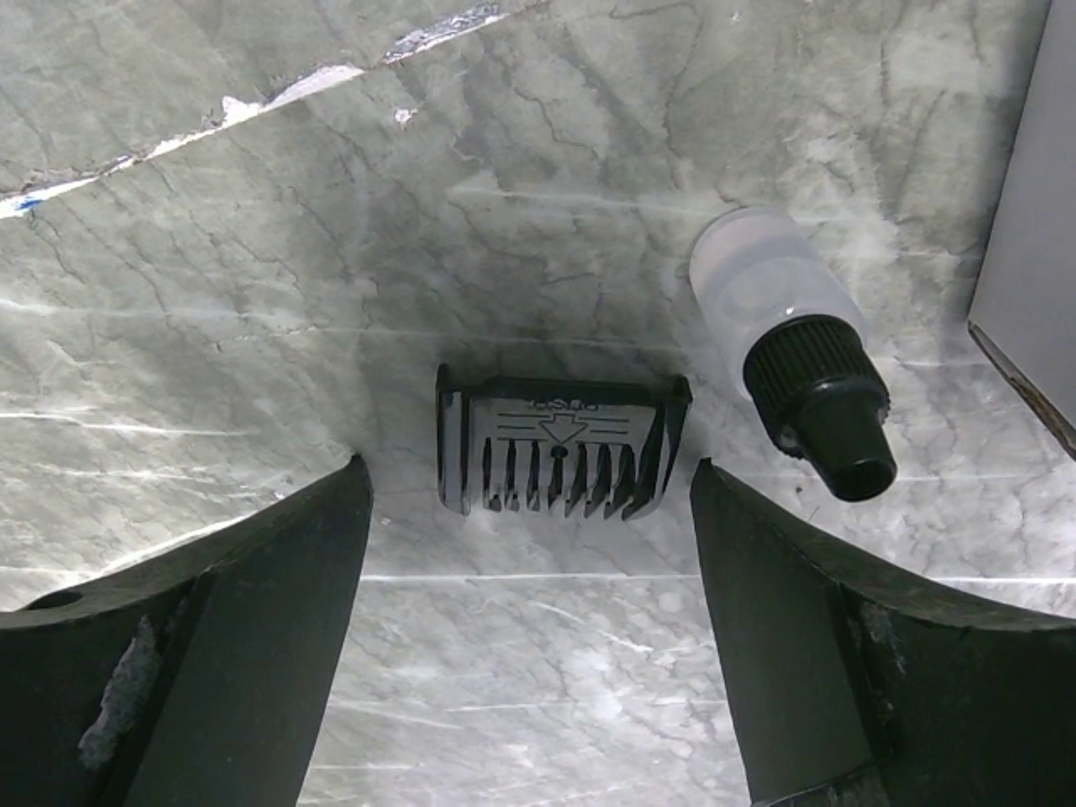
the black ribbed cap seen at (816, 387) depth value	0.08 metres
